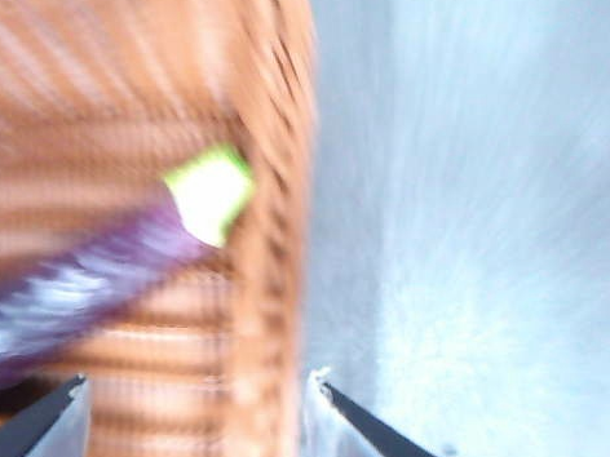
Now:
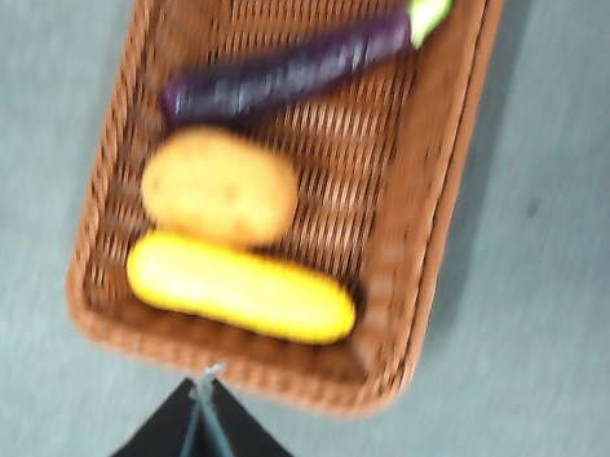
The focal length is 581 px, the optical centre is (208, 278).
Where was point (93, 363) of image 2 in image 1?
out of view
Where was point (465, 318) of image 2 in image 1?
out of view
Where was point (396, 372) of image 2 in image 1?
out of view
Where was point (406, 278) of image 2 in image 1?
out of view
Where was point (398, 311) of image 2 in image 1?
out of view
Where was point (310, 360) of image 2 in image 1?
out of view
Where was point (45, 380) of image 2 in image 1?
out of view
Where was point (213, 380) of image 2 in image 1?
on the gripper
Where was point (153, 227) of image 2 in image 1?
out of view
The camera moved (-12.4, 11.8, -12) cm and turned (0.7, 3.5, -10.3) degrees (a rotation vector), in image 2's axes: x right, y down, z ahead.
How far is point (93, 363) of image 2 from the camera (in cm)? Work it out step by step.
In image 1: out of view, so can't triangulate
Depth ≈ 39.5 cm
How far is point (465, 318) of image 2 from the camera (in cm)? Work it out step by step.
In image 1: out of view, so can't triangulate
Depth ≈ 34.0 cm
